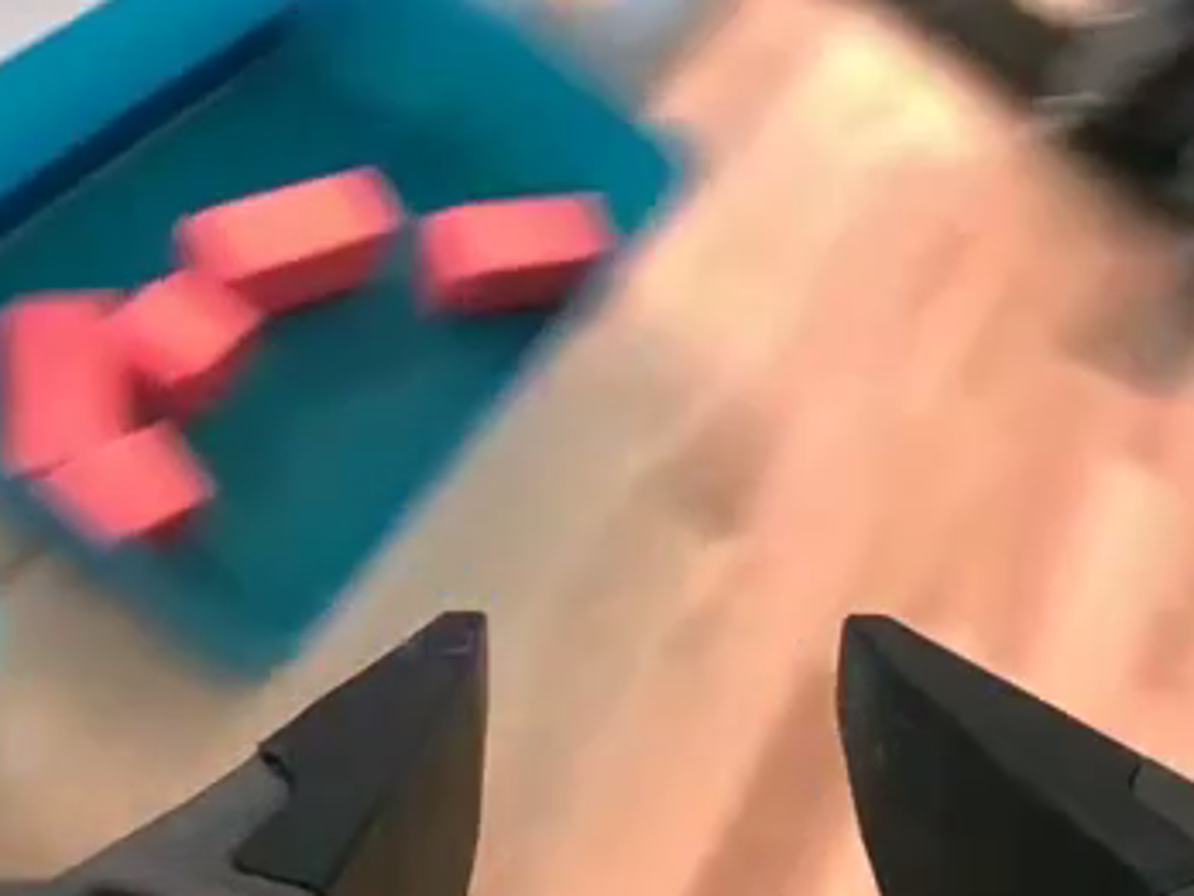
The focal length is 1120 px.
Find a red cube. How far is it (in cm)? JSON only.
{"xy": [293, 242], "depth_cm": 37.6}
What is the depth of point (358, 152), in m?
0.44
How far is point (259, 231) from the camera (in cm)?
37.2
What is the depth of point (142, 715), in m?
0.32
